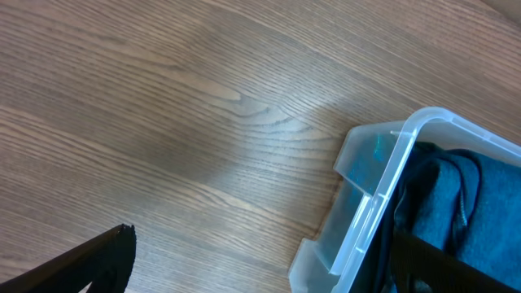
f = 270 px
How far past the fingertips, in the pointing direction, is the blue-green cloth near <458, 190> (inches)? 4.9
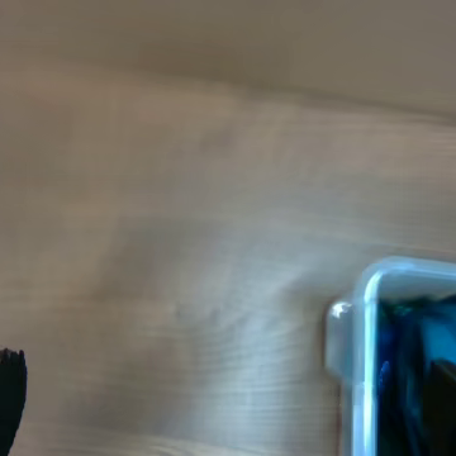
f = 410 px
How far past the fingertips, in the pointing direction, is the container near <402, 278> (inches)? 7.1
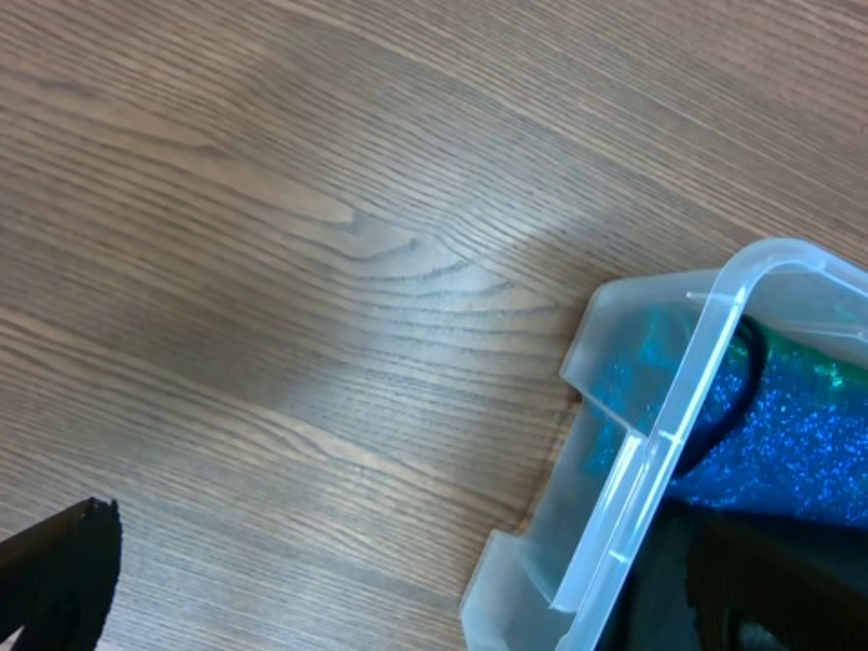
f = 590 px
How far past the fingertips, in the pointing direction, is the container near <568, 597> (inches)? 3.7
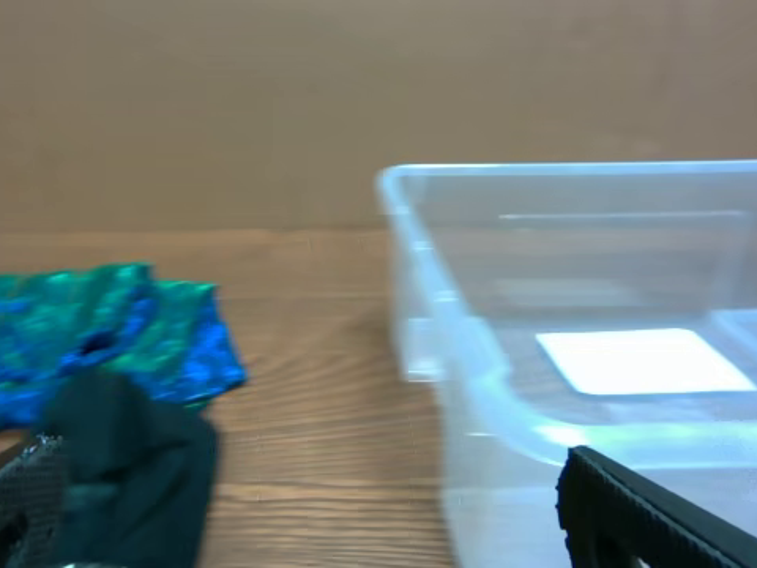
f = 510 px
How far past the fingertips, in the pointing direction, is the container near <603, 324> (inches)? 11.7
